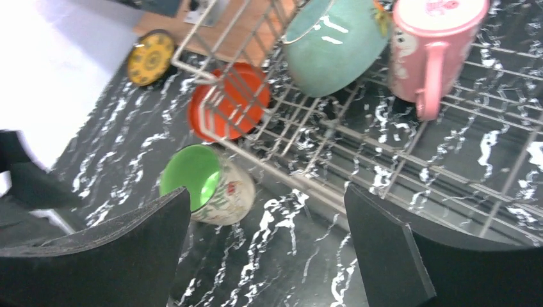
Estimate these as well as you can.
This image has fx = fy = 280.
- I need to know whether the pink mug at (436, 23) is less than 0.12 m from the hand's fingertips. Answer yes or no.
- No
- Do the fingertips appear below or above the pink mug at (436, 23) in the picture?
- Below
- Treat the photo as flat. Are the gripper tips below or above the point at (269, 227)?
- Above
